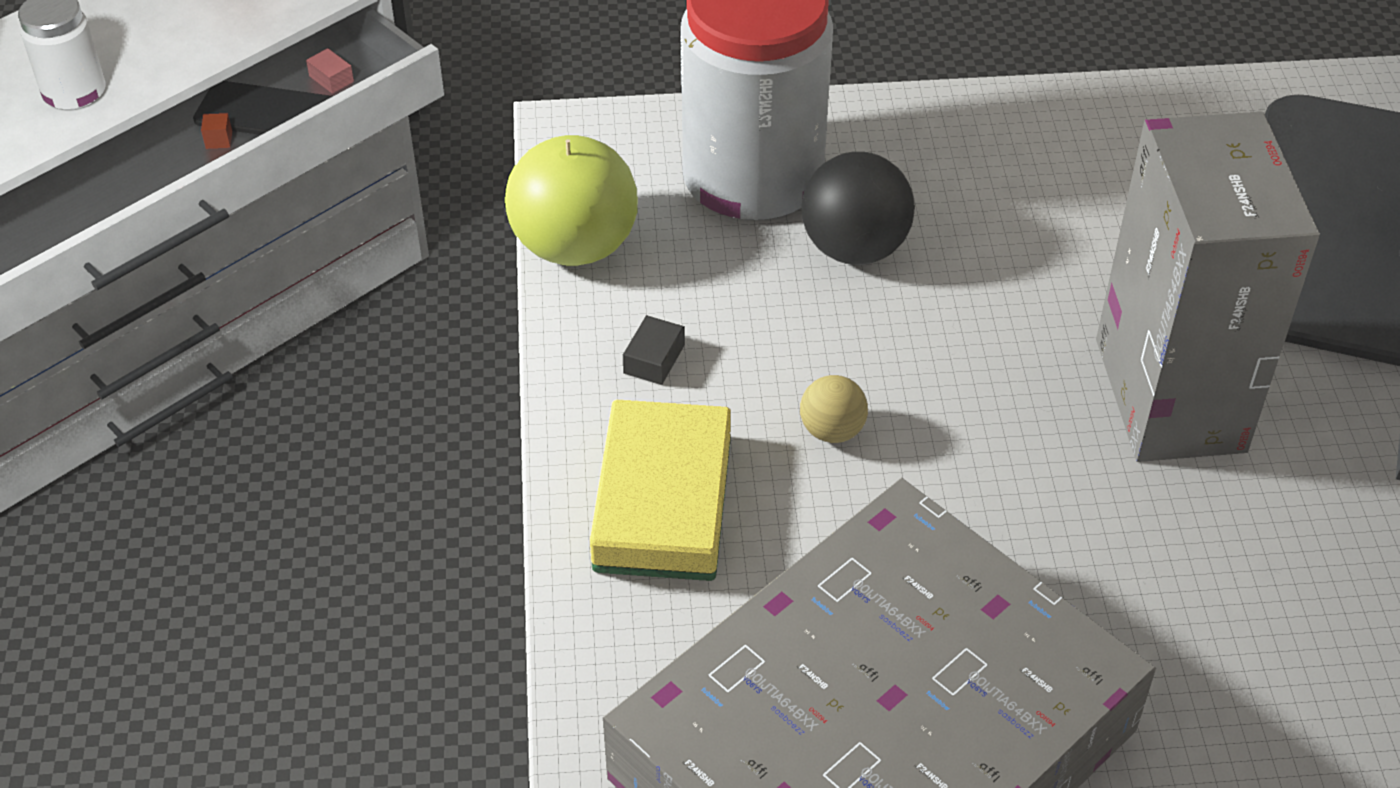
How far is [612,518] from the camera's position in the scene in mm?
987

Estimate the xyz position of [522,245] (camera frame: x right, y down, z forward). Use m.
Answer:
(-0.107, -0.090, 1.160)

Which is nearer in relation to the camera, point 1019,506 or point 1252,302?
point 1252,302

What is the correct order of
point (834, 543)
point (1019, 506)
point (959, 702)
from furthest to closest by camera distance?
point (1019, 506), point (834, 543), point (959, 702)

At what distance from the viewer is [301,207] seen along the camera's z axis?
2235 millimetres

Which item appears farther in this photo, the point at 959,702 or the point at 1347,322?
the point at 1347,322

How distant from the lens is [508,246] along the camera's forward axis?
97.55 inches

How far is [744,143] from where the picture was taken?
3.677 ft

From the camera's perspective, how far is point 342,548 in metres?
2.154

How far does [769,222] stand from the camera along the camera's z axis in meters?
1.173

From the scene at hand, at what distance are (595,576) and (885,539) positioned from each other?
0.157 metres

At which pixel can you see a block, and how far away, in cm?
(653, 349), 107.8 cm

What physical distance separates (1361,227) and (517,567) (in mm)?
1188

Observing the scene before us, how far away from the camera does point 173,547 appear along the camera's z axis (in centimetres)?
215.5

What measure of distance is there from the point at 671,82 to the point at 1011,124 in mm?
1508

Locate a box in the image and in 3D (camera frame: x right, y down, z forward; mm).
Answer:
(1203, 284), at (248, -54, 944)

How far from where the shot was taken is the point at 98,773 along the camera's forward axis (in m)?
1.963

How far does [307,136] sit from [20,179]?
0.293m

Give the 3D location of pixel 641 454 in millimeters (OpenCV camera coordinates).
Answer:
(-31, 32, 1016)
